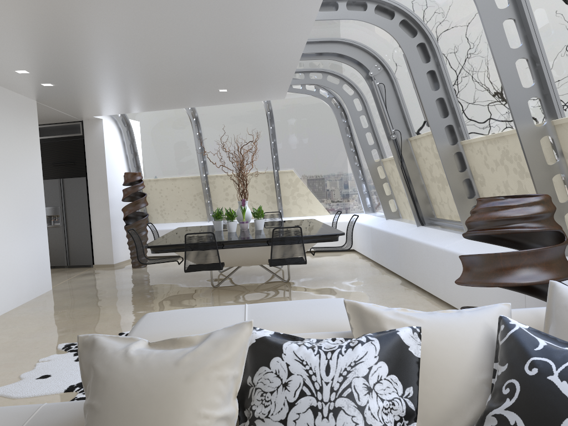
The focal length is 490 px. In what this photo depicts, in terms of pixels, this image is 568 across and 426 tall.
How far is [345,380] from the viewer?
1.37 metres

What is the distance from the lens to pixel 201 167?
10291mm

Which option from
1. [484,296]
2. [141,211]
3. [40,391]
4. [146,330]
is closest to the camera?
[146,330]

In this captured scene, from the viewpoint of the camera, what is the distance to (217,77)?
6.64 m

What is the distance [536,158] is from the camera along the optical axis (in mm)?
3599

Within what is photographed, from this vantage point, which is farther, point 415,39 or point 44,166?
point 44,166

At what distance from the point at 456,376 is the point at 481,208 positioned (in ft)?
5.33

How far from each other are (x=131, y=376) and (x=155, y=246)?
467 centimetres

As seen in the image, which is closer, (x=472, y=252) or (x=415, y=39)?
(x=472, y=252)

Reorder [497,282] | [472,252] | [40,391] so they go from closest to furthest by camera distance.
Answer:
[497,282]
[40,391]
[472,252]

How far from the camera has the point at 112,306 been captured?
6191mm

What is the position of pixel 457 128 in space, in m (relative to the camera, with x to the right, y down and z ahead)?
(1.81, -0.87, 5.12)

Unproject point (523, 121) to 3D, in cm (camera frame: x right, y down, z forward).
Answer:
(174, -66, 358)

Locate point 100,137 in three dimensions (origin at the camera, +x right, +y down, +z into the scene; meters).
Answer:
(-3.57, -1.48, 9.59)

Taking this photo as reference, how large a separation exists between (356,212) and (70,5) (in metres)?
7.39

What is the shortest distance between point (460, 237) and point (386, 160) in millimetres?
2761

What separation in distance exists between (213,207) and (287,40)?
6003 mm

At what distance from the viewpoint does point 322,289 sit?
254 inches

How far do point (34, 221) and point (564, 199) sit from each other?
6.72 m

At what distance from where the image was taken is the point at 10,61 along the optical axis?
17.5 ft

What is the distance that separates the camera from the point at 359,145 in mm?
9511

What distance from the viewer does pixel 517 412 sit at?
127 cm

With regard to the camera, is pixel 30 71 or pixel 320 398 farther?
pixel 30 71
